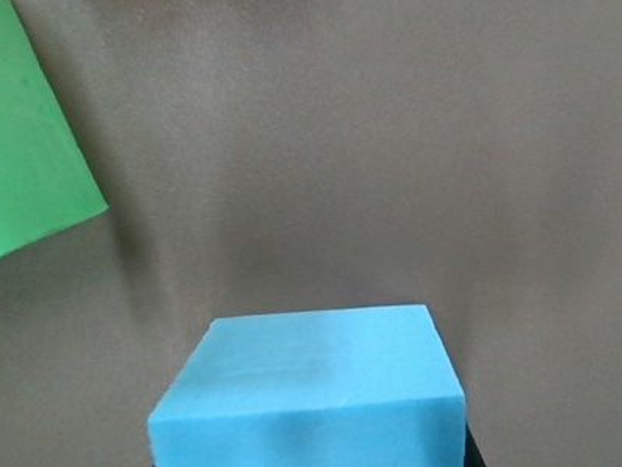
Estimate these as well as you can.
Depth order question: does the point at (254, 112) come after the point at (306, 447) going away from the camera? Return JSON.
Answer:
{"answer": true}
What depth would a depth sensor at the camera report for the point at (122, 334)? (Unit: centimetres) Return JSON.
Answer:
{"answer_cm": 17.6}
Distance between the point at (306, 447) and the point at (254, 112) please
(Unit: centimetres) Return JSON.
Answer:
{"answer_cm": 8.8}
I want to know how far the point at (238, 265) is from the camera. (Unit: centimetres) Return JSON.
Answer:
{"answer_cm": 17.2}
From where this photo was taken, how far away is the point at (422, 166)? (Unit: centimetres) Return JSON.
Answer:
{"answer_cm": 16.5}
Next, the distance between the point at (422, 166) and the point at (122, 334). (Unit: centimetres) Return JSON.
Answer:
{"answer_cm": 9.6}
